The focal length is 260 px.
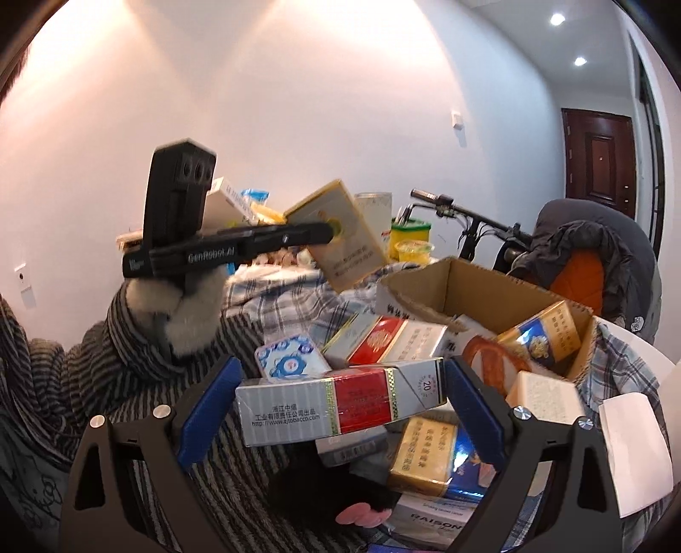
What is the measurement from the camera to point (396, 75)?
902 mm

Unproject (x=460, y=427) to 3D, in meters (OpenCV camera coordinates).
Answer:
(0.081, 0.096, 0.143)

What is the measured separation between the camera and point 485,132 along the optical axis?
1.299 m

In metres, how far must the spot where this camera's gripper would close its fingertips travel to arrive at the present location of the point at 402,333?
0.086

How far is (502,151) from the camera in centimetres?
144.4

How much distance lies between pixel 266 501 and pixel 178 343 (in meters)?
0.167

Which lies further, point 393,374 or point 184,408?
point 393,374

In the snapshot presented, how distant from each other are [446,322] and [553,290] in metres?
0.601

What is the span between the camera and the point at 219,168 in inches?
28.86

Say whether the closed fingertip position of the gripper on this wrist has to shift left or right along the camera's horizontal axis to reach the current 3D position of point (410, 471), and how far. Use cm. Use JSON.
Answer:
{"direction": "right", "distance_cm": 3.8}

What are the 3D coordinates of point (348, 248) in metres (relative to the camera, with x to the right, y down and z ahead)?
(0.008, -0.031, 0.225)

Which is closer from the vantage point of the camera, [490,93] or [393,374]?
[393,374]

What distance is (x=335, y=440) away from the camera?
0.497 ft

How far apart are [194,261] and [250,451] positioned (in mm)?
137

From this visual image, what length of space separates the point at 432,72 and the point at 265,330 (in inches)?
57.29

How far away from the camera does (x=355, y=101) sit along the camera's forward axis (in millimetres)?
870

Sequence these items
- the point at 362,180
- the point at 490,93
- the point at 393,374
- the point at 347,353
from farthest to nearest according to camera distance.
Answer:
the point at 490,93
the point at 362,180
the point at 347,353
the point at 393,374

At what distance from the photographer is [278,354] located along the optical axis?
0.204 metres

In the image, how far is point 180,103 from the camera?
22.85 inches

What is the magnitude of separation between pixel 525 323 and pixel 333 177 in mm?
883

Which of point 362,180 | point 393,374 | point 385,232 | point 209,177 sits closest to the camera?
point 393,374

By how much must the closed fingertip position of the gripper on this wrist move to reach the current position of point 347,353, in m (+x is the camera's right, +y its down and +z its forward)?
(0.005, 0.016, 0.067)

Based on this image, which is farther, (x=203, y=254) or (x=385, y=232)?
(x=385, y=232)

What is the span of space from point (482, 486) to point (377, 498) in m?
0.060

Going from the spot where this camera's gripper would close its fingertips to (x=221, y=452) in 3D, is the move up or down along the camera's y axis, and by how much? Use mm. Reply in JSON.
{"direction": "down", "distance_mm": 75}

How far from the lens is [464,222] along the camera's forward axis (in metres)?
0.778

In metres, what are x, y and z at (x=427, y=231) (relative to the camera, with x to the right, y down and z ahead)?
(0.219, -0.130, 0.613)
